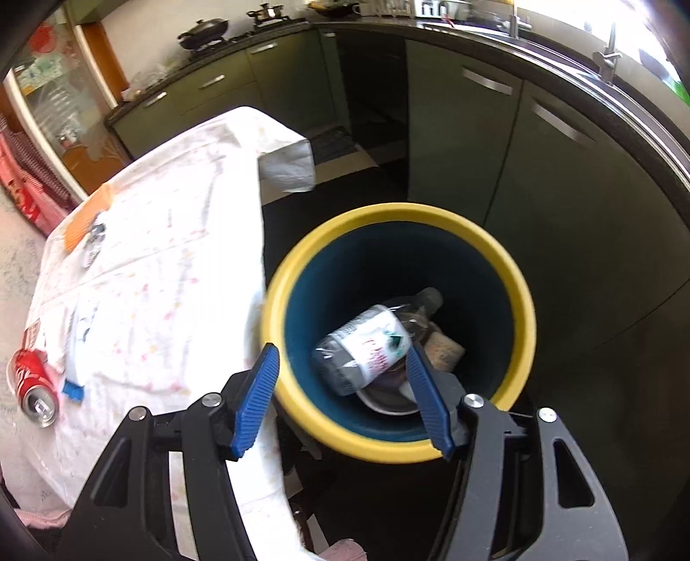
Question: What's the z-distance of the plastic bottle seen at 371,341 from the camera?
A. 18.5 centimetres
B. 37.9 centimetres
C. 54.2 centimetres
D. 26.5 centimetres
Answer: D

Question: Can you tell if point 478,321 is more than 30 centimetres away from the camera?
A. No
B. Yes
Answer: A

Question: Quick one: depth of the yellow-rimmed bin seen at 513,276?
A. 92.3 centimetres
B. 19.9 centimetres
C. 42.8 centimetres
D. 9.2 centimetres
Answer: B

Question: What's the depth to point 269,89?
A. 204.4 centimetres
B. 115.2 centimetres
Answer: B

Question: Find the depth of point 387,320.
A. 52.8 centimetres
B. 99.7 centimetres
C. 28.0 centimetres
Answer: C

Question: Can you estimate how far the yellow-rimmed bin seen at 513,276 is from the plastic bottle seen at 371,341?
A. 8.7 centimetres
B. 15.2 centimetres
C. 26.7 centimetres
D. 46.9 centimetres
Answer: B

